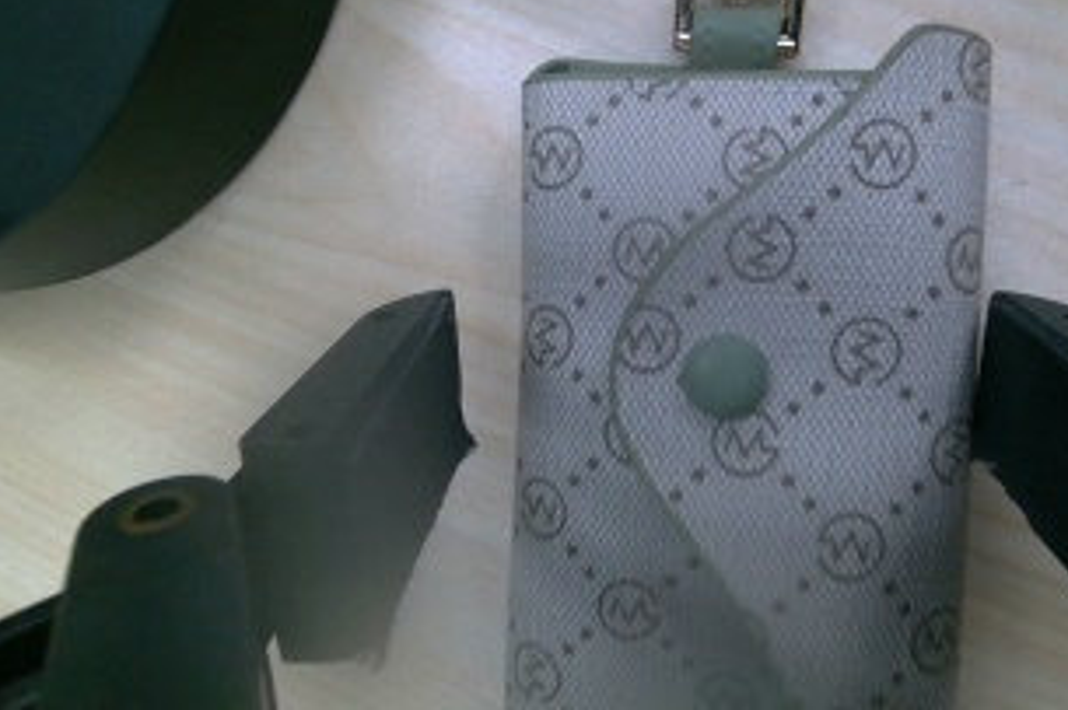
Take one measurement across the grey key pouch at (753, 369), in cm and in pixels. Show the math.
Actual size ≈ 5.9 cm
Opposite edges: (523, 363), (971, 375)
Apparent size = √((971 - 523)² + (375 - 363)²) = 448 px
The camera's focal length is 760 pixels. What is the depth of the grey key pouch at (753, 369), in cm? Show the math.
Distance from the camera = focal length · actual size / apparent size = 760 · 5.9 / 448 = 10.0 cm
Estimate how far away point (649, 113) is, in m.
0.100
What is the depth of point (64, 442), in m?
0.138
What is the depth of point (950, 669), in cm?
9.7
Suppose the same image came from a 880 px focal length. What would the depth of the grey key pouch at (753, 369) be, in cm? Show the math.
Distance from the camera = focal length · actual size / apparent size = 880 · 5.9 / 448 = 11.6 cm
